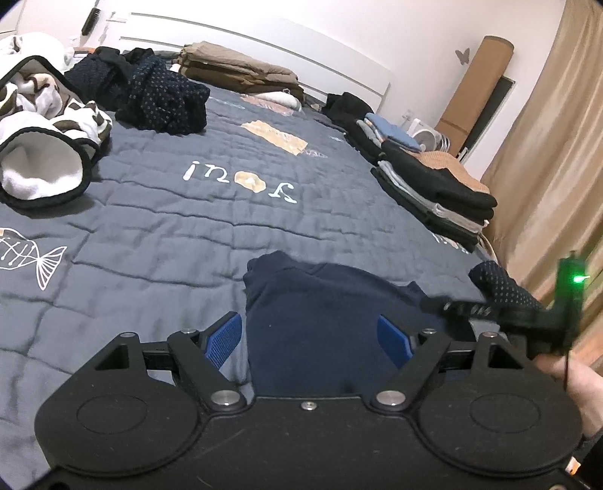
the grey-blue quilt @ (170, 226) vs the curtain @ (547, 170) nearer - the grey-blue quilt
camera depth of the spot at pixel (386, 18) - 130 cm
farther item, the spot at pixel (236, 140) vs the spot at pixel (206, 285) - the spot at pixel (236, 140)
the spot at pixel (365, 65) minus the spot at pixel (472, 464) depth - 143 cm
the spot at pixel (404, 26) camera depth - 135 cm
